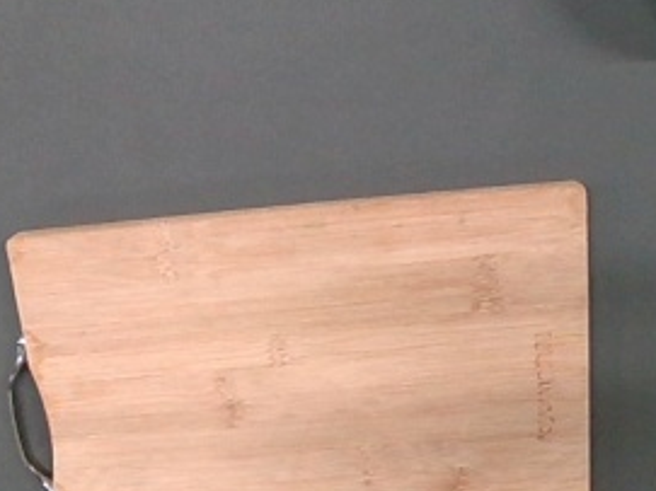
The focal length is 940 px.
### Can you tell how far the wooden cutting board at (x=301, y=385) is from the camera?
555 mm.

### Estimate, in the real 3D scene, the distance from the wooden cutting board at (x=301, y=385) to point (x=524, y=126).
Approximately 196 mm.

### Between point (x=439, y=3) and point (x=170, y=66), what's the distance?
Somewhere around 151 mm.

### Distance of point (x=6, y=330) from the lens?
Looks like 557 mm.

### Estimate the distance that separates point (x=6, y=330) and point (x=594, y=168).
Estimated: 358 mm.

